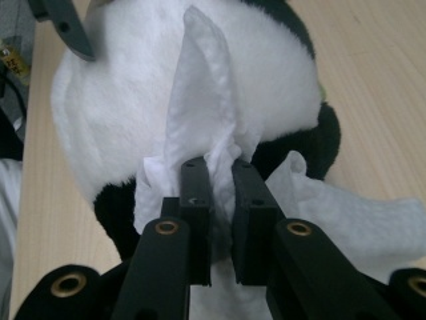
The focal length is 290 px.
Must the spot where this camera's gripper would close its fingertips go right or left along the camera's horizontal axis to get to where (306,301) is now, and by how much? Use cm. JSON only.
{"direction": "right", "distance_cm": 1.8}

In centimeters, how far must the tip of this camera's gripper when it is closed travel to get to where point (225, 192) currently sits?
2.4

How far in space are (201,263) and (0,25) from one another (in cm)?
170.7

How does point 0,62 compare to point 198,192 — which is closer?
point 198,192

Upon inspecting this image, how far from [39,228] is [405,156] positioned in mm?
298

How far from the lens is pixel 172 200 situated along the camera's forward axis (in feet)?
0.282

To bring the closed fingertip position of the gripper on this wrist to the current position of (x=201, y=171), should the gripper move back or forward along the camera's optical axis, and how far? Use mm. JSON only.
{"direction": "back", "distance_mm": 22}

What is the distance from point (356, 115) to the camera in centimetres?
26.2

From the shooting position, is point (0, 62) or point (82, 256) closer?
point (82, 256)

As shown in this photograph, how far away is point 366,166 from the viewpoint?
0.241 meters

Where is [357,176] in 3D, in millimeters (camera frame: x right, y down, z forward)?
(112, 13, 237)

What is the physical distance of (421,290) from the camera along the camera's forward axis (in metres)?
0.056

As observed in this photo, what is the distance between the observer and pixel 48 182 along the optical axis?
0.775 ft

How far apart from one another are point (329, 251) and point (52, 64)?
1.068 feet

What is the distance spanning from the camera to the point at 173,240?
0.206 ft

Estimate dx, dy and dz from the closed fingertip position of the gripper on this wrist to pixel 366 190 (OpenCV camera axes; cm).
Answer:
(11.9, 1.6, 11.9)

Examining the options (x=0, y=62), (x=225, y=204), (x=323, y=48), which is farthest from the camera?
(x=0, y=62)

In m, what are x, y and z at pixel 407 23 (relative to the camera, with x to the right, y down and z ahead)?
(0.194, -0.137, 0.308)

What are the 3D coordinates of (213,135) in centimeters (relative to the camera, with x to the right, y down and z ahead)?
(0.0, -0.8, 9.8)

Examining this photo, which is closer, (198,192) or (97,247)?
(198,192)

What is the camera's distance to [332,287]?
0.171ft

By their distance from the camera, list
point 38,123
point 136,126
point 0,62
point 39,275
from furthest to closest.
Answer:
point 0,62 > point 38,123 > point 39,275 > point 136,126

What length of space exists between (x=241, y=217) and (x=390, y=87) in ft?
0.851

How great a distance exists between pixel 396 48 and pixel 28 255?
14.74 inches

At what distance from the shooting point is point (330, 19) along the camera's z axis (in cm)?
31.3

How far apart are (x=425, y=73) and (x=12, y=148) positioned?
0.573 m

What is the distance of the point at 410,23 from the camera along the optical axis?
1.009ft
